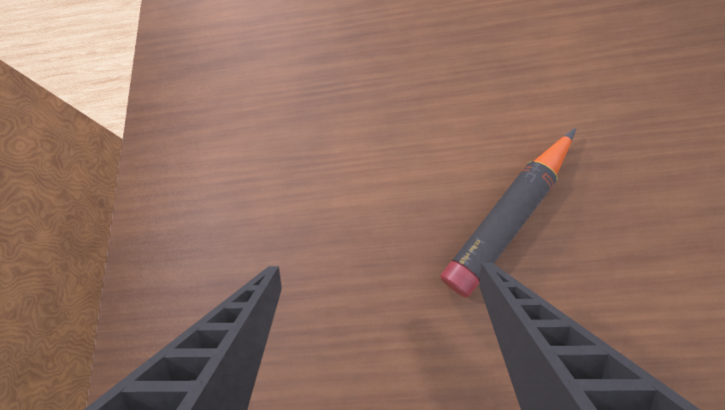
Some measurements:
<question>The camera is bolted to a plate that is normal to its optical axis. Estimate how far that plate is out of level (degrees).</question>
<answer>19 deg</answer>
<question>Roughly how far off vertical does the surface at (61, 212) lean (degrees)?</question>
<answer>0 deg</answer>
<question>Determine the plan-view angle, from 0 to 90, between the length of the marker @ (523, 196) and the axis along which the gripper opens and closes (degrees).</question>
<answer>49 deg</answer>
